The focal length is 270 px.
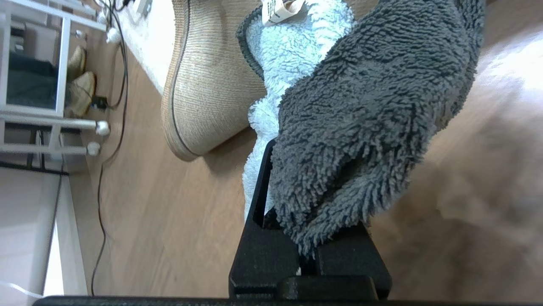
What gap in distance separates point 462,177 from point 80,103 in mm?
1455

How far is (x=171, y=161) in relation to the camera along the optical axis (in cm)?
58.7

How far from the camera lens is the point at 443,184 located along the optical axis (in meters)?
0.230

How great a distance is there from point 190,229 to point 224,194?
124mm

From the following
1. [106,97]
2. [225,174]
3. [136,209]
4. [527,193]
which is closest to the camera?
[527,193]

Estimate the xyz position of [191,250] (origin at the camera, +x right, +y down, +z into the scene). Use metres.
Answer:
(-0.153, 0.176, 0.501)

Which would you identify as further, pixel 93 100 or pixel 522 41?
pixel 93 100

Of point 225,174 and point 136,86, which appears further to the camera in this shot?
point 136,86

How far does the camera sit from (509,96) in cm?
19.9

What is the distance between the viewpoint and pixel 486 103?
0.687 feet

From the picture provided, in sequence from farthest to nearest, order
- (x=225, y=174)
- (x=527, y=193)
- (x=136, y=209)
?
(x=136, y=209) > (x=225, y=174) > (x=527, y=193)

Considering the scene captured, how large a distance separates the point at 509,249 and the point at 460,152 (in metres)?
0.078

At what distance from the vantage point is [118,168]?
84.4 cm

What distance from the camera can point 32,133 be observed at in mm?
1016

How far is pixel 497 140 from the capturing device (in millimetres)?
205

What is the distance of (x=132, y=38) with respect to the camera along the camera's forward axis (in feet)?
2.872

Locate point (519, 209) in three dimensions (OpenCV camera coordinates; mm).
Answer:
(177, 39, 195)

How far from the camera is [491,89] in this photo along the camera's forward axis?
0.679 ft

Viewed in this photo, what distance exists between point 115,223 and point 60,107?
1.522ft

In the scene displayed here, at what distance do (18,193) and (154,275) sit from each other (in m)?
1.463

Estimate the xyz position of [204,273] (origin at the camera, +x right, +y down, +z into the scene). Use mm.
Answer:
(-122, 205, 470)

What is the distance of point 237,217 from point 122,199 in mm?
543
